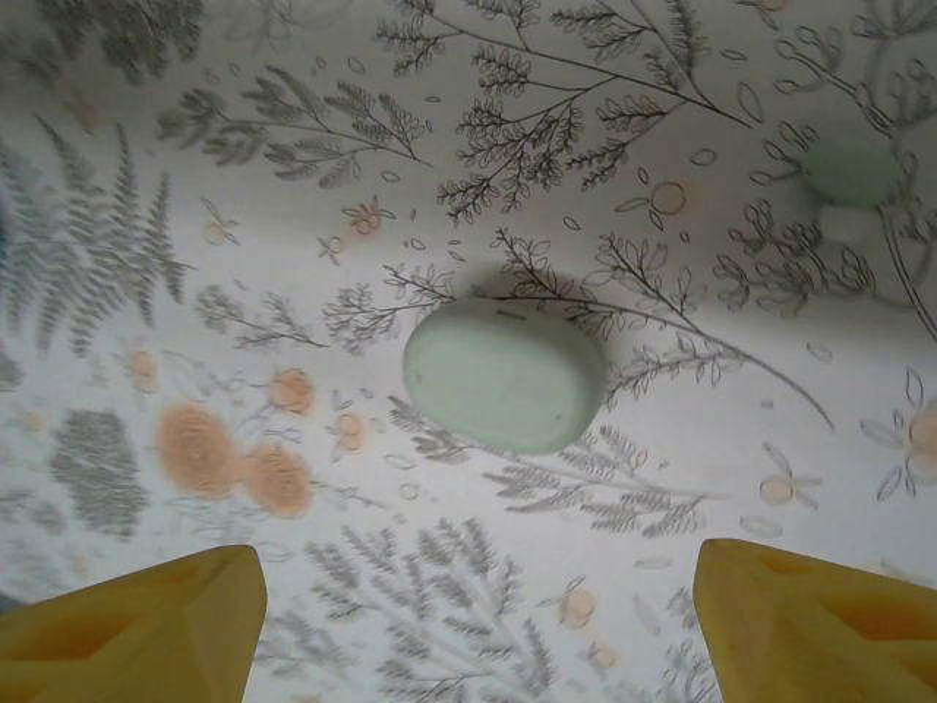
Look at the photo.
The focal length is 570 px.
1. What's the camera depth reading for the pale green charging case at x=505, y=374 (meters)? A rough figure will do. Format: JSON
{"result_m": 0.16}
